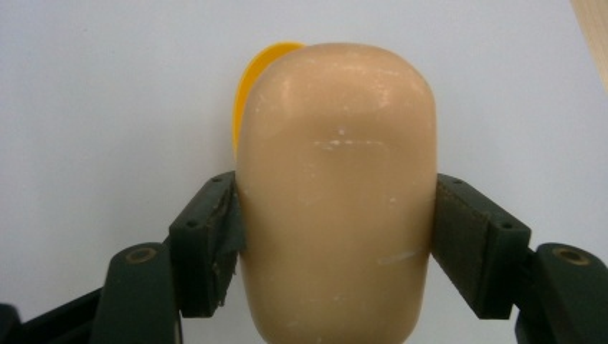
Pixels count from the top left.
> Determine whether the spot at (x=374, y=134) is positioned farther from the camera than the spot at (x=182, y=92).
no
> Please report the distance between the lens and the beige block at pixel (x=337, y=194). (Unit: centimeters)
around 7.9 centimeters
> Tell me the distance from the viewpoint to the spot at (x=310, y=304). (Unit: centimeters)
around 8.4 centimeters
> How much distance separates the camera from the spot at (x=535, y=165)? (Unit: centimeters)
around 23.9 centimeters
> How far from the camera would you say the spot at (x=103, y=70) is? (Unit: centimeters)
around 18.9 centimeters
